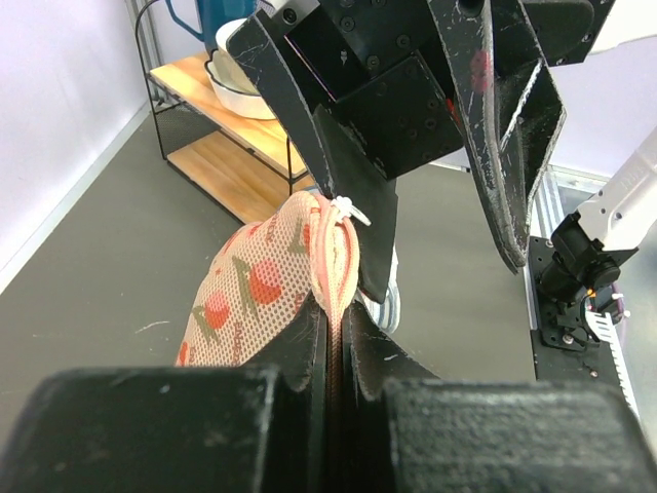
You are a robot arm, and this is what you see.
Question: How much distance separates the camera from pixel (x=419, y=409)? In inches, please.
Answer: 1.3

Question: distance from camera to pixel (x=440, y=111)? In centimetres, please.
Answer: 17.4

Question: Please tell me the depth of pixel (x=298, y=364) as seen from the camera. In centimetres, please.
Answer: 8.0

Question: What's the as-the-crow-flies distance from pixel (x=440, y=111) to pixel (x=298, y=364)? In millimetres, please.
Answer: 136

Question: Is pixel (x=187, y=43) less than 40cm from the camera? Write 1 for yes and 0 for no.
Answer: 0

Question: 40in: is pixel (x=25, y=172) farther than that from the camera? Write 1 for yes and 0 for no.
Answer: 0

